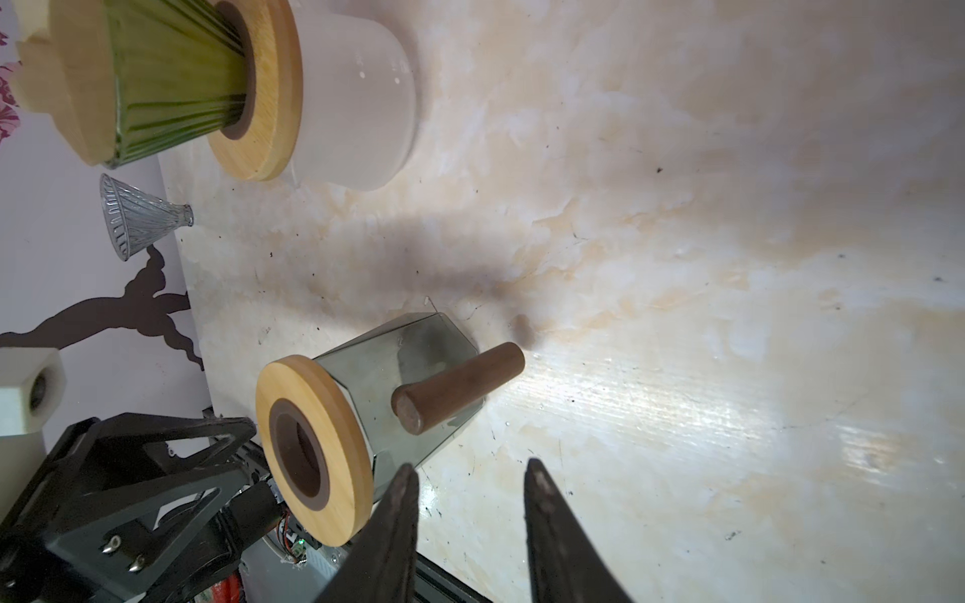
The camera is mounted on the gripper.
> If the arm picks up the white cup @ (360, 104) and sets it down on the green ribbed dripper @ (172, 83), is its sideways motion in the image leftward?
Yes.
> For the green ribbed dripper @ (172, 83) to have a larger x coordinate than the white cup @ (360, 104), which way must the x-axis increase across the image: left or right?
Left.
